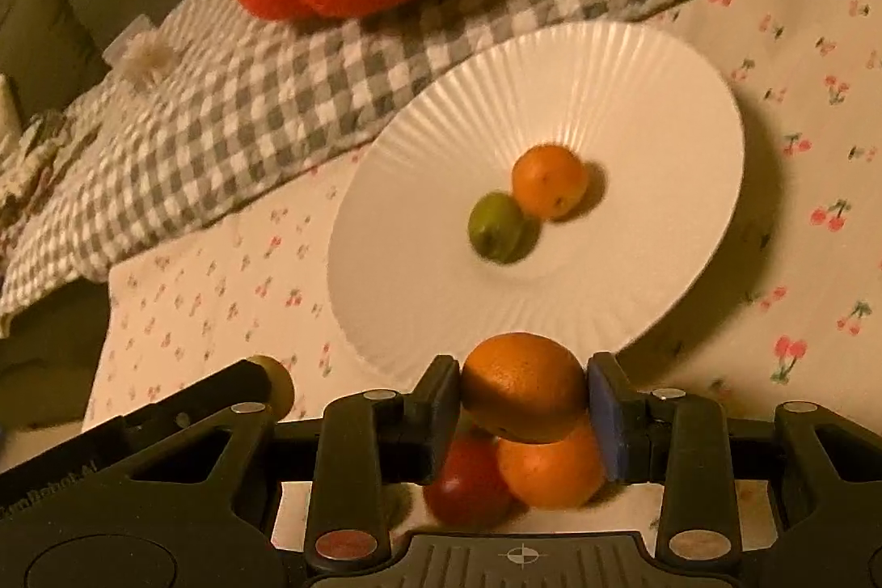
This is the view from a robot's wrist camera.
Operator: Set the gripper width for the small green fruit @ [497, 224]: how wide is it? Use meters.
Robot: 0.027
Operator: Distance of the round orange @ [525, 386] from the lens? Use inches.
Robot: 5.1
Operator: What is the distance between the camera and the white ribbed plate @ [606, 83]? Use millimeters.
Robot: 300
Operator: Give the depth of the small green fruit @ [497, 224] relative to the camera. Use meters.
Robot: 0.282
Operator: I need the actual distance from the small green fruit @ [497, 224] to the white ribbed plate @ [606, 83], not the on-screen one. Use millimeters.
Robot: 92
